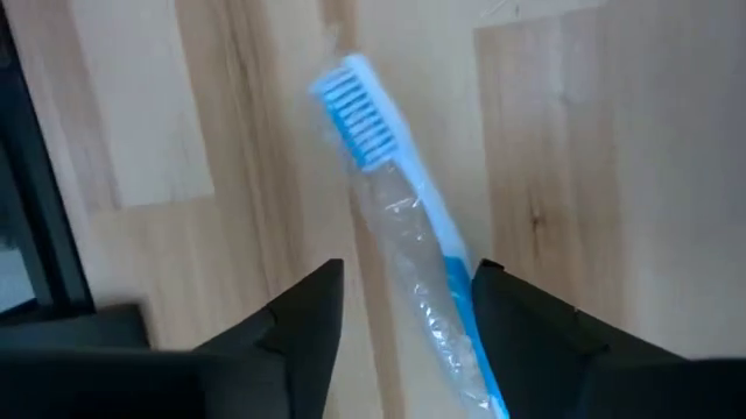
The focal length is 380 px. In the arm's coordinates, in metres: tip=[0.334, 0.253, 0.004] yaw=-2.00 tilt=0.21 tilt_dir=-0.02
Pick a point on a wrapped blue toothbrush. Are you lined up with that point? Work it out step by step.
Wrapped blue toothbrush: at (402, 234)
Where the gripper would land: (410, 262)
Offset right in the image ≈ -0.003 m
Offset up in the image ≈ 0.010 m
Image right, in the arm's axes = (cos(yaw), sin(yaw)) = (cos(-2.00), sin(-2.00)) = (-0.416, -0.909)
Image up, in the arm's axes = (-sin(yaw), cos(yaw)) = (0.909, -0.416)
Move = offset right * image right + offset up * image up = -0.003 * (-0.416, -0.909) + 0.010 * (0.909, -0.416) = (0.010, -0.001) m
Target = tip + move = (0.334, 0.253) + (0.010, -0.001) = (0.344, 0.252) m
Length of the move = sqrt(0.010^2 + (-0.001)^2) = 0.010 m
Lined up (within 0.02 m)? 0.010 < 0.02, so yes
